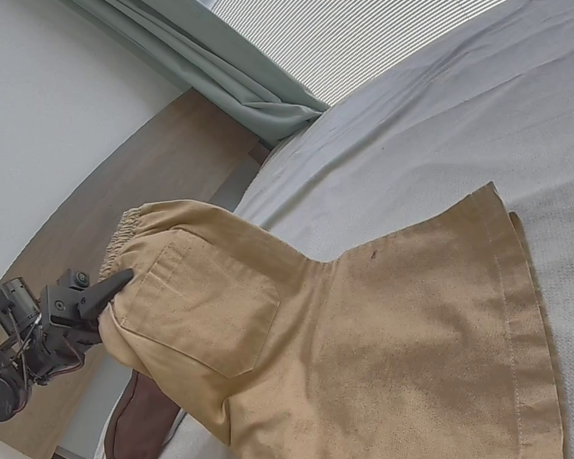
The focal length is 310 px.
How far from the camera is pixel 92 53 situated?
1.216 metres

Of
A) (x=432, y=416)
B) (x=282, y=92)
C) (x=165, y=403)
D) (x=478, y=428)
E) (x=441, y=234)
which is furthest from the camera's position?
(x=282, y=92)

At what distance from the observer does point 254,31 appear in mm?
1194

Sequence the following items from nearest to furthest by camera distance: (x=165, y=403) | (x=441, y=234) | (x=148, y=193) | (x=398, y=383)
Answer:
(x=398, y=383) → (x=441, y=234) → (x=165, y=403) → (x=148, y=193)

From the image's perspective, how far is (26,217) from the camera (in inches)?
34.23

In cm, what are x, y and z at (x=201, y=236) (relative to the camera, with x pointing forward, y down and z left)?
(33.9, 0.6, 9.2)

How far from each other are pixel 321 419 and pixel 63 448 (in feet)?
3.172

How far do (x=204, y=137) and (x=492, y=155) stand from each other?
121.6cm

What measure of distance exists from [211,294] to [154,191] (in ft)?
3.067

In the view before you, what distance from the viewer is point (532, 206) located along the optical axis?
0.696ft

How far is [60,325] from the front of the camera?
261mm

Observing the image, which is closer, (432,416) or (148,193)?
(432,416)

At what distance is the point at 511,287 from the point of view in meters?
0.171

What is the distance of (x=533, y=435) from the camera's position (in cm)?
10.6

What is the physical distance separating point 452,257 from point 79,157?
1.229 meters

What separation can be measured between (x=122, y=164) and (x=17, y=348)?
0.923 meters

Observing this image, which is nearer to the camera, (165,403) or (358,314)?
(358,314)

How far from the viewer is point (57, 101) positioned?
106.6 centimetres

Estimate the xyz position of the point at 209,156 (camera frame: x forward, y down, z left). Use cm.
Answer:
(132.3, -30.7, 31.7)

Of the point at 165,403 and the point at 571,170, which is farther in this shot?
the point at 165,403

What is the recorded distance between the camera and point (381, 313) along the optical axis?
24.2cm

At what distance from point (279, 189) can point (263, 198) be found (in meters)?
0.095

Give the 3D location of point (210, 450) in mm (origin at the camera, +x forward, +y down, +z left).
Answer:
(302, 250, 95)
